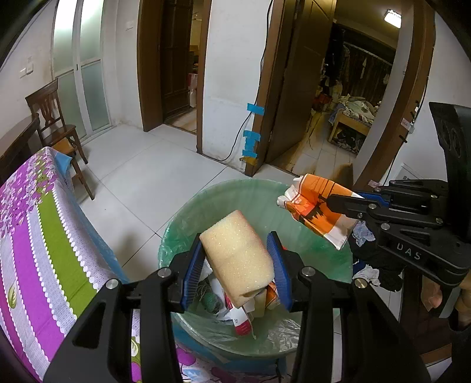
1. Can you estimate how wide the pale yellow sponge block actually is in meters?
0.034
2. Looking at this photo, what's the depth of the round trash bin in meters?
0.167
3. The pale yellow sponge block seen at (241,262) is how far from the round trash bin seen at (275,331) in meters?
0.147
